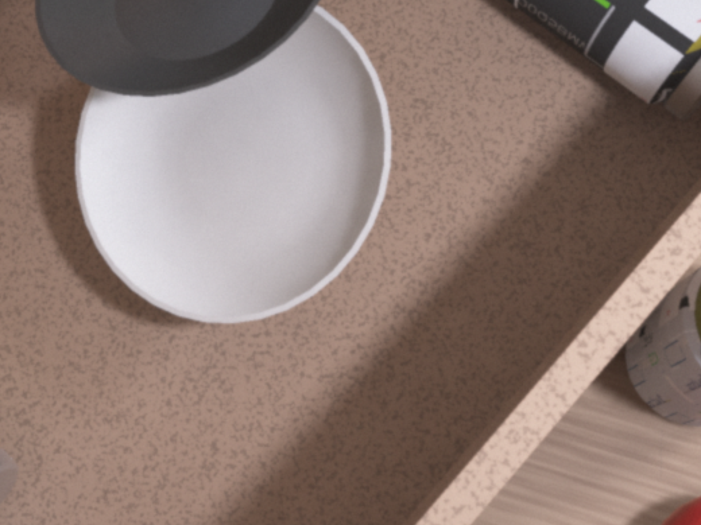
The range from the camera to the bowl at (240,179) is 53.2 centimetres.
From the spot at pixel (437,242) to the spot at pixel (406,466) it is 12.1 centimetres.
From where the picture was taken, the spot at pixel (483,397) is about 54.3 centimetres away.
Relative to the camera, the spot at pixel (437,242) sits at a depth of 56.5 centimetres.
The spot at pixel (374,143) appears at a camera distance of 49.5 centimetres.
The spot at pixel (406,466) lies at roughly 53.5 centimetres from the camera.
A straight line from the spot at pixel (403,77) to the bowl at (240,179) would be 12.2 centimetres long.
